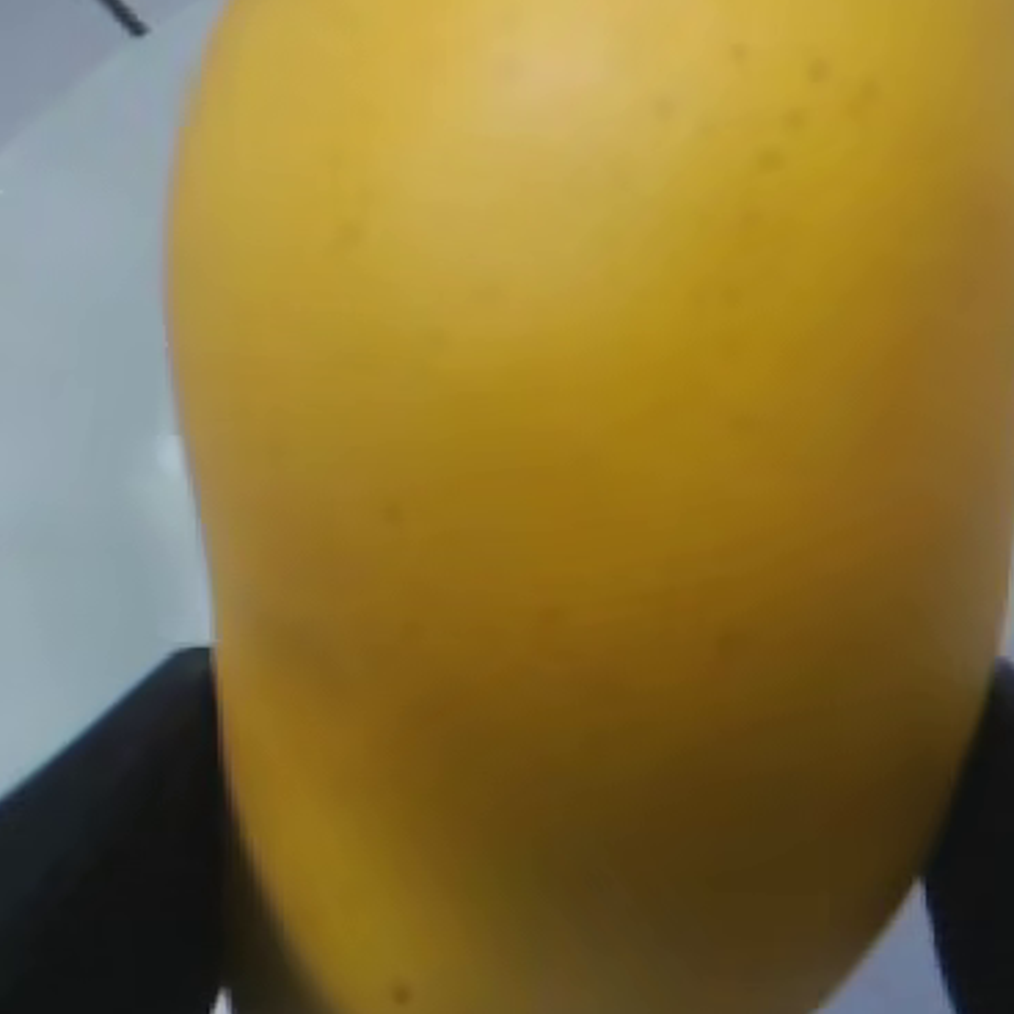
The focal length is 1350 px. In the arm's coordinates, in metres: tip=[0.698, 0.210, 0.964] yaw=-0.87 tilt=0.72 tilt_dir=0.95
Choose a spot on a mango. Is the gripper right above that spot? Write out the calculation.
Mango: pixel (610, 384)
Going straight down, the gripper lands at: (585, 782)
Error right in the image ≈ 0.013 m
Error up in the image ≈ 0.018 m
Image right, in the arm's axes = (cos(yaw), sin(yaw)) = (cos(-0.87), sin(-0.87)) = (0.645, -0.764)
Image up, in the arm's axes = (-sin(yaw), cos(yaw)) = (0.764, 0.645)
Move = error right × image right + error up × image up = 0.013 × (0.645, -0.764) + 0.018 × (0.764, 0.645) = (0.022, 0.002) m
Target = tip + move = (0.698, 0.210) + (0.022, 0.002) = (0.720, 0.212) m
Length of the move = √(0.022² + 0.002²) = 0.022 m
Lined up (within 0.02 m)? 0.022 ≥ 0.02, so no
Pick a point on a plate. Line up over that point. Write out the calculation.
Plate: pixel (34, 491)
Going straight down, the gripper lands at: (585, 782)
Error right in the image ≈ -0.163 m
Error up in the image ≈ 0.073 m
Image right, in the arm's axes = (cos(yaw), sin(yaw)) = (cos(-0.87), sin(-0.87)) = (0.645, -0.764)
Image up, in the arm's axes = (-sin(yaw), cos(yaw)) = (0.764, 0.645)
Move = error right × image right + error up × image up = -0.163 × (0.645, -0.764) + 0.073 × (0.764, 0.645) = (-0.049, 0.172) m
Target = tip + move = (0.698, 0.210) + (-0.049, 0.172) = (0.649, 0.382) m
Length of the move = √((-0.049)² + 0.172²) = 0.179 m
Lined up to begin with (within 0.02 m)? 0.179 ≥ 0.02, so no
